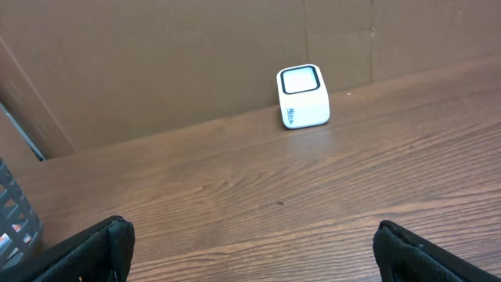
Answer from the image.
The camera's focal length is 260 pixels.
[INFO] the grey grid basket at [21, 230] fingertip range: 0.346 metres
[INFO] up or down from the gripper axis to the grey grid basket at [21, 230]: down
